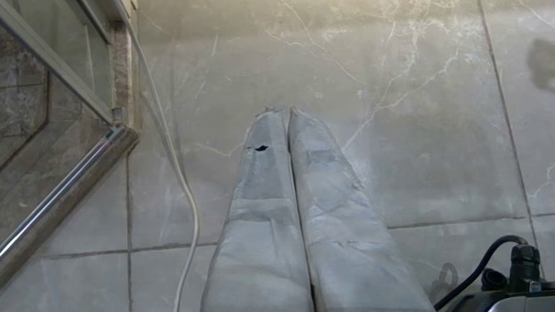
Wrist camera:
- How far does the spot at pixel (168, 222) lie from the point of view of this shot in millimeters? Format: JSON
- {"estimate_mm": 646}
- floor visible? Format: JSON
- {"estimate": true}
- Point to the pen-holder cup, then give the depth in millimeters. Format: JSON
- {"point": null, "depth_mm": null}
